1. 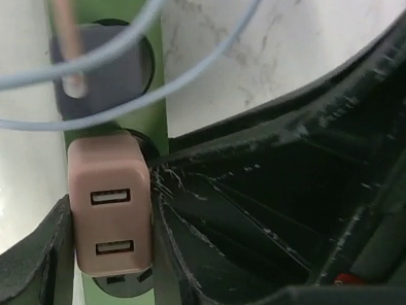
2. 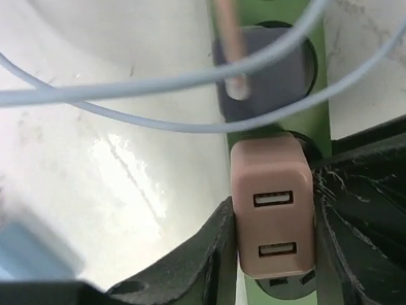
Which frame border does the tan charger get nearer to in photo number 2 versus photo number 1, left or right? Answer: right
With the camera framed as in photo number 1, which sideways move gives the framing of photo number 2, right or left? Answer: left
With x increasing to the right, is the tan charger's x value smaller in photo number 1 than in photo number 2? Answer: yes
